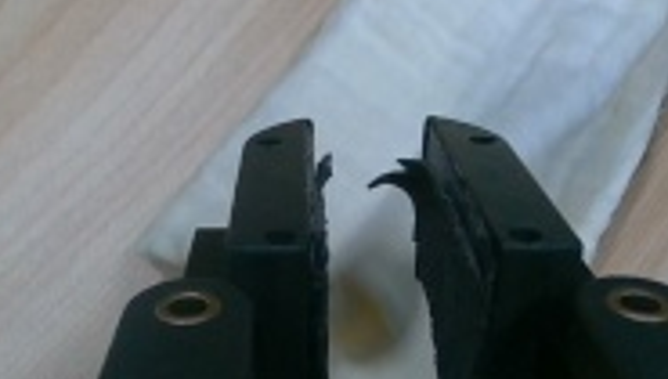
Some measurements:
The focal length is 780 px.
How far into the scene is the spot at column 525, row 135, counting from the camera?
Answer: 163 millimeters
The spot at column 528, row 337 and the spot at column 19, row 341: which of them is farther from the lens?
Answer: The spot at column 19, row 341
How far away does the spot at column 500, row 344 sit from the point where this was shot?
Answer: 81 millimeters
